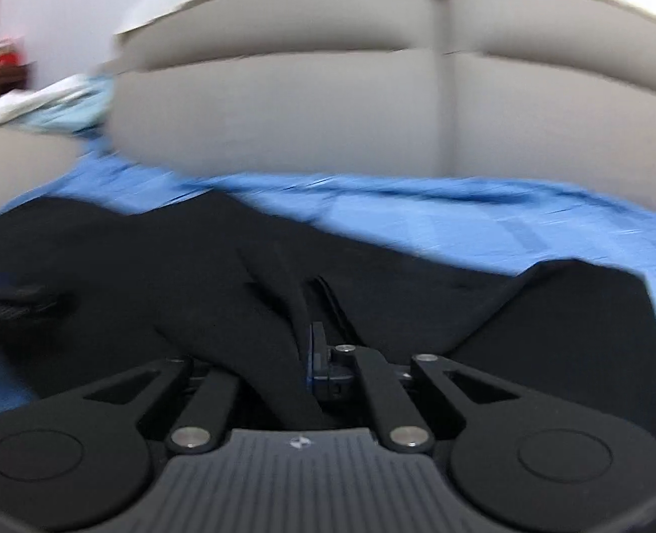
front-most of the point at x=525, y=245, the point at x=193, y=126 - the point at x=525, y=245
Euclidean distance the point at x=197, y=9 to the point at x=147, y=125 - 25.5 cm
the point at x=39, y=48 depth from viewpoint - 91.9 cm
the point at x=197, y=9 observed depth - 57.1 cm
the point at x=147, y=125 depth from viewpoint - 61.4 cm
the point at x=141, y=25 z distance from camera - 60.1 cm
